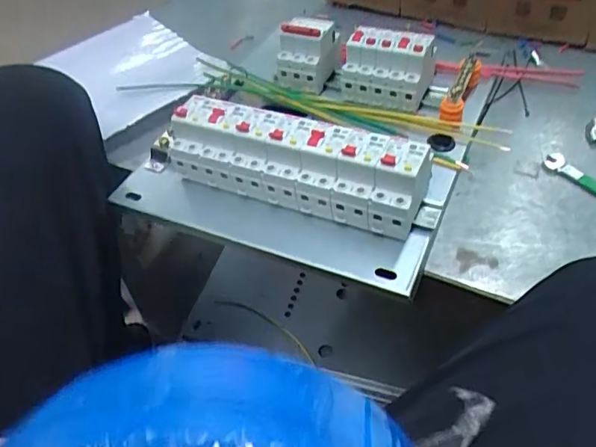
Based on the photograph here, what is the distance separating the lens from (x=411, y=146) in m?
0.460

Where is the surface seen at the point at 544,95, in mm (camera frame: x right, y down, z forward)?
(305, -158, 645)

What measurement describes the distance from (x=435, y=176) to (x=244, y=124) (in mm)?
199

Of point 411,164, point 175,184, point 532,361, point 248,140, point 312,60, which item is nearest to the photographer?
point 532,361

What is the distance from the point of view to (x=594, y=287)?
1.102 feet

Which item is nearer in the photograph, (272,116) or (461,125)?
(272,116)

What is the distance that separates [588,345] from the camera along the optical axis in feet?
1.013

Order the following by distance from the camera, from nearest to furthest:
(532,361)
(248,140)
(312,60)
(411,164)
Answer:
(532,361) → (411,164) → (248,140) → (312,60)

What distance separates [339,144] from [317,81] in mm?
206

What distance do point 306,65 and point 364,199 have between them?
0.247m

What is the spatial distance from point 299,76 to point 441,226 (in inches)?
10.43

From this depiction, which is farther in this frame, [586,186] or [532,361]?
[586,186]

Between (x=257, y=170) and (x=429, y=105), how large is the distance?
0.265 m

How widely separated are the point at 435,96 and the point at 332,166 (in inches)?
10.09

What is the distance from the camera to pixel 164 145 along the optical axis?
559mm

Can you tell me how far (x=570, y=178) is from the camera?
1.774 ft

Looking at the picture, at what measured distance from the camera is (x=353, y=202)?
468 mm

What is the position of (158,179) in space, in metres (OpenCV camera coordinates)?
(-0.151, -0.048, 0.565)

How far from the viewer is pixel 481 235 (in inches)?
19.49

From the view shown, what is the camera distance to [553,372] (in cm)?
29.8

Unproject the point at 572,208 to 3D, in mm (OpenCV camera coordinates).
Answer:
(266, -14, 506)

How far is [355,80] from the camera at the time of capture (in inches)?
24.06
